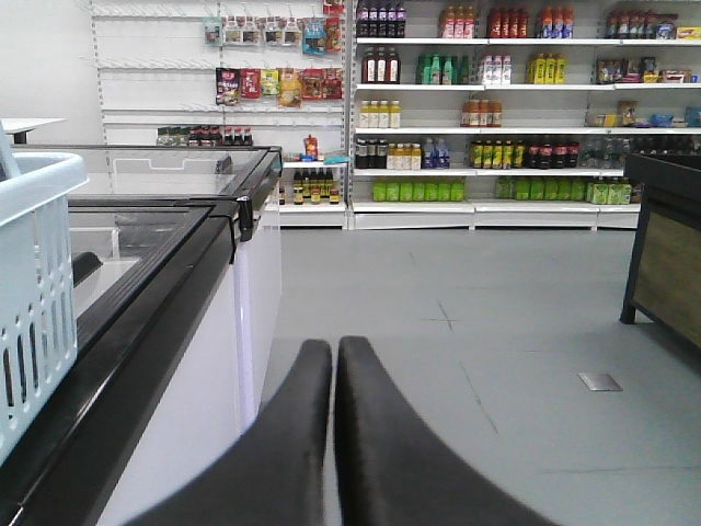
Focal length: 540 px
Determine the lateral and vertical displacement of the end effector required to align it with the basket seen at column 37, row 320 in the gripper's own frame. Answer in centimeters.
left: 17.6; down: 9.4
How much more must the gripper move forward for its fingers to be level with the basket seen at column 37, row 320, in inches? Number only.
7.4
